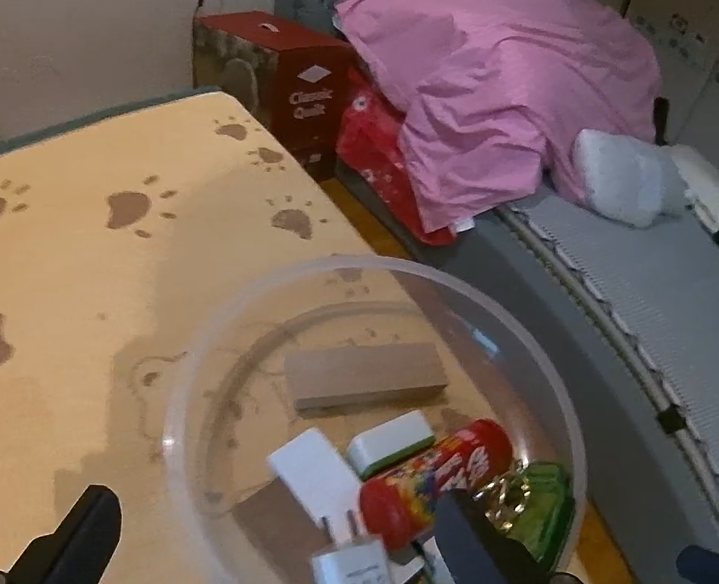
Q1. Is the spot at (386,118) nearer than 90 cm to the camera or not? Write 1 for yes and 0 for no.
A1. 0

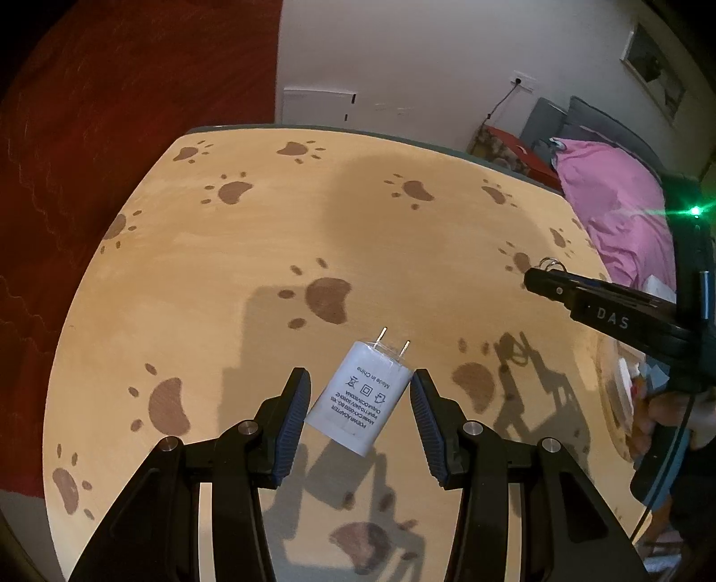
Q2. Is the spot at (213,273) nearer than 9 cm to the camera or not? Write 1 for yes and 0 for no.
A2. 0

